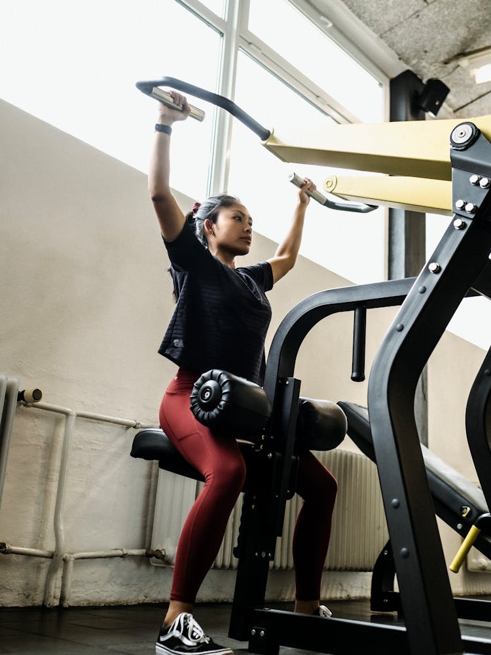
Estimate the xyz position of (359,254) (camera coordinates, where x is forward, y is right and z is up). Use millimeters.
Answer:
(3775, 651, 418)

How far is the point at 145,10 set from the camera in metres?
2.79

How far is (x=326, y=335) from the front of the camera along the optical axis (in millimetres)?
3258

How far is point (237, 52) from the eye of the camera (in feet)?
10.3

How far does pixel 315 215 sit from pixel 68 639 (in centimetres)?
254

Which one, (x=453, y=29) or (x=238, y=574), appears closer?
(x=238, y=574)

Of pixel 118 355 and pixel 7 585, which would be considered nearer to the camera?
pixel 7 585

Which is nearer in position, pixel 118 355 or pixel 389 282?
pixel 389 282

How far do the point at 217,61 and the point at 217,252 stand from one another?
1.60 meters

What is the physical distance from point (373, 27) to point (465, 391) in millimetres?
2318

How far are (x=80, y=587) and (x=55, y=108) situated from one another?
1641mm

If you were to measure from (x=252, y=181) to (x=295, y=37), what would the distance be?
1.01 m

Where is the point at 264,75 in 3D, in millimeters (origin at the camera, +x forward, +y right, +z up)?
(3352, 98, 1281)

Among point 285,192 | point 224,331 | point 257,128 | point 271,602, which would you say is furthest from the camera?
point 285,192

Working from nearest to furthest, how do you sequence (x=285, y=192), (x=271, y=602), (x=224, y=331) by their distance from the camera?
(x=224, y=331) < (x=271, y=602) < (x=285, y=192)

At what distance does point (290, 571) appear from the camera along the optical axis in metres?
2.82

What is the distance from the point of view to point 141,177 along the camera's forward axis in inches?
98.5

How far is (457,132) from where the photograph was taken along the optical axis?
3.45 feet

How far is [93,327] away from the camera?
224 cm

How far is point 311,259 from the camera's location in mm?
3408

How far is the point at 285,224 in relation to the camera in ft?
10.7

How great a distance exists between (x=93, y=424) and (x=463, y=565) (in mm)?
2502

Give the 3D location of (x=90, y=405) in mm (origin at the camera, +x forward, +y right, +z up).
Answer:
(2201, -517, -259)
